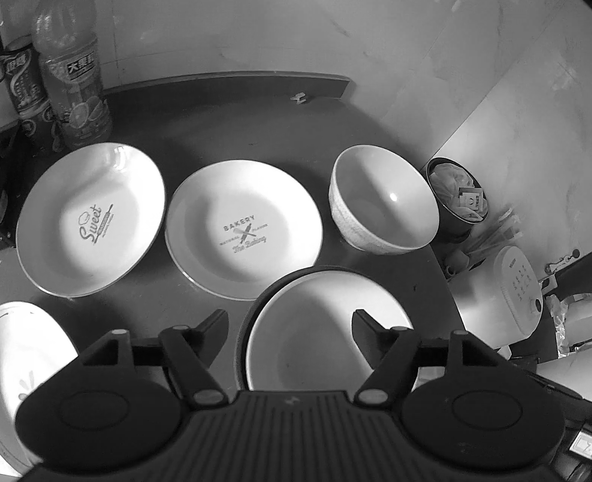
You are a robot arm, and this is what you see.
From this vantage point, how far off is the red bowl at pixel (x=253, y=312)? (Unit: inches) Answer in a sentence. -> From where the picture was taken, the red bowl at pixel (x=253, y=312) is about 8.6 inches away.
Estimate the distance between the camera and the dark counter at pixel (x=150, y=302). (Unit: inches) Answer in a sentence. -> The depth at the dark counter at pixel (x=150, y=302) is 10.7 inches.
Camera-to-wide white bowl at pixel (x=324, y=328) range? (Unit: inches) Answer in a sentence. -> The distance from the camera to the wide white bowl at pixel (x=324, y=328) comes out to 11.2 inches.
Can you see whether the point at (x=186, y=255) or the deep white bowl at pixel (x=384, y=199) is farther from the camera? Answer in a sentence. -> Of the point at (x=186, y=255) and the deep white bowl at pixel (x=384, y=199), the one farther from the camera is the deep white bowl at pixel (x=384, y=199).
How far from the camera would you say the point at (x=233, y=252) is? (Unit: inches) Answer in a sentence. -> The point at (x=233, y=252) lies at roughly 12.5 inches from the camera.
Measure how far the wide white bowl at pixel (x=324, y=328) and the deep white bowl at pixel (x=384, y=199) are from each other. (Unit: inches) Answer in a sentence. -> The estimated distance from the deep white bowl at pixel (x=384, y=199) to the wide white bowl at pixel (x=324, y=328) is 8.9 inches.
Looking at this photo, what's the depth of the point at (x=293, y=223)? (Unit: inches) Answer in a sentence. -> From where the picture was taken, the point at (x=293, y=223) is about 13.7 inches away.
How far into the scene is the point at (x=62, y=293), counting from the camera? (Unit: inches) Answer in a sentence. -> Relative to the camera, the point at (x=62, y=293) sits at a depth of 8.3 inches.
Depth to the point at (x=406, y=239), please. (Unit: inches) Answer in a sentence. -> The point at (x=406, y=239) has a depth from the camera of 14.3 inches.
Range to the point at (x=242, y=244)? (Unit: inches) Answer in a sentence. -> Seen from the camera, the point at (x=242, y=244) lies at a depth of 12.8 inches.
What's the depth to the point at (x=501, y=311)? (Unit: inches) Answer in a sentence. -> The range from the camera to the point at (x=501, y=311) is 17.7 inches.
